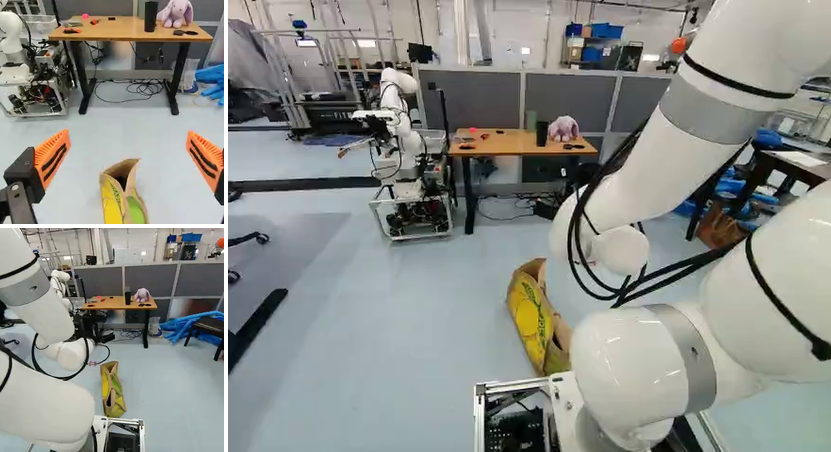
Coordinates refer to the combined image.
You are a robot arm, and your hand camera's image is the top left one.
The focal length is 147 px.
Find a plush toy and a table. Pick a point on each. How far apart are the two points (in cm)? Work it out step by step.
Plush toy: pixel (176, 12), depth ≈ 103.9 cm
Table: pixel (116, 30), depth ≈ 102.6 cm
Offset in the image plane ≈ 44.9 cm
Depth offset = 103.9 − 102.6 = 1.3 cm
Total distance = √(offset in the image plane² + depth offset²) = √(44.9² + 1.3²) = 44.9 cm
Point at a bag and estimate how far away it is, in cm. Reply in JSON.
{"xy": [125, 218], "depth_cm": 57.4}
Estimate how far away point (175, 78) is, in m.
1.334
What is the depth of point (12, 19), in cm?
79.8
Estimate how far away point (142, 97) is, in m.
1.565
